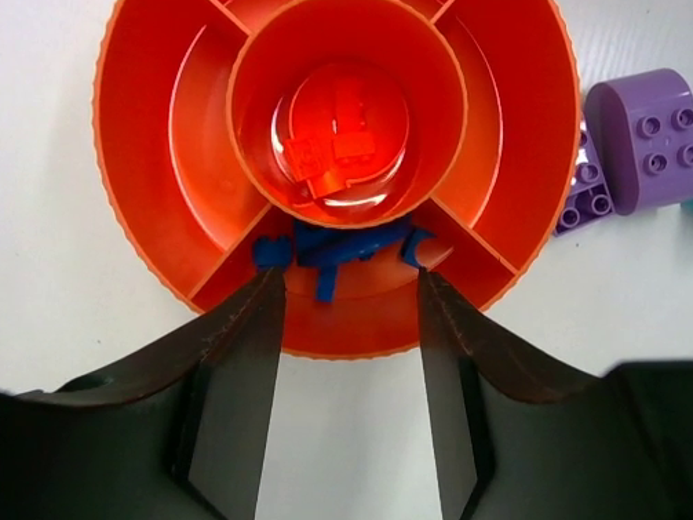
**To approach the purple bricks from its side facing away from the gripper, should you come in from the left or right, in the camera's view?**
Right

**Which side of the purple bricks do I put my fingers on to slide it closer to the gripper, left or right, in the camera view?**
Right

**Panning which way, left or right, would be sensible if you want the orange bowl @ (134,93) centred in the shot?**
Left

